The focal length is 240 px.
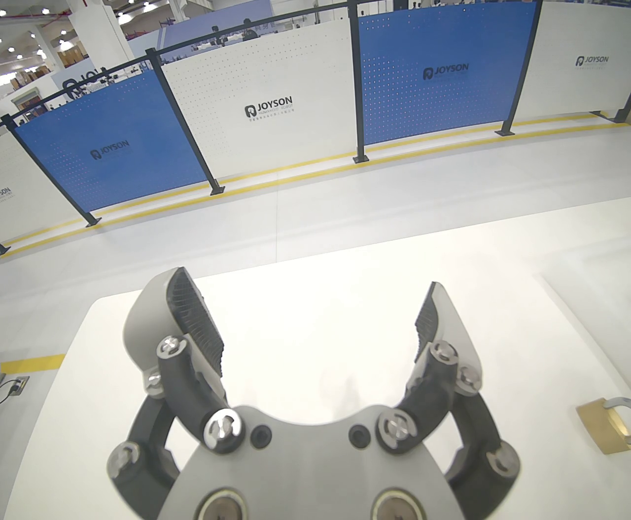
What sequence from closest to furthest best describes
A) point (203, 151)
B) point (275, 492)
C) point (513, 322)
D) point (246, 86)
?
point (275, 492), point (513, 322), point (246, 86), point (203, 151)

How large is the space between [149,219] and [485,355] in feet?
8.27

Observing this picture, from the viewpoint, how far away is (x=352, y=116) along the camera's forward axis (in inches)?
75.64

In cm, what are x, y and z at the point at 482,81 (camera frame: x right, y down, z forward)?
(139.5, -151.4, 175.7)

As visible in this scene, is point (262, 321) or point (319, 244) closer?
point (262, 321)

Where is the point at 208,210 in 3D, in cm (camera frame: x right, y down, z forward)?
(-86.7, -50.3, 200.1)

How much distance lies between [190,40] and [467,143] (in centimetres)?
231.7

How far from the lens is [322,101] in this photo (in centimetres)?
182.0

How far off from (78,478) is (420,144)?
2700 millimetres

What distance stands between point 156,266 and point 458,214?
2.05m

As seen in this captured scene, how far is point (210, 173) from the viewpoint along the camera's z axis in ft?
6.96

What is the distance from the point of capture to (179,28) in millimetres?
2024

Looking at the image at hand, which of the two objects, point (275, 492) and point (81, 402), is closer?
point (275, 492)

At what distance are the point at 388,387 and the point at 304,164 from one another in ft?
7.37

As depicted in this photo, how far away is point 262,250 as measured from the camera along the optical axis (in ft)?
5.05

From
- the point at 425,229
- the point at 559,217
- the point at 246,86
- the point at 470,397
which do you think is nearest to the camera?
the point at 470,397

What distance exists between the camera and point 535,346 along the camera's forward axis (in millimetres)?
246

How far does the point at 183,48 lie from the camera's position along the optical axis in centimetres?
148.9

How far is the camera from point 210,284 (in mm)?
392

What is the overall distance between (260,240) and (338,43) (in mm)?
1477

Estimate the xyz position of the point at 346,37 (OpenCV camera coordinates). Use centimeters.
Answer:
(25.4, -160.0, 153.5)

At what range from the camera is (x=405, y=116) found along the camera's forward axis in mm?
1950

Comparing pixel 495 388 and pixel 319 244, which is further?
pixel 319 244
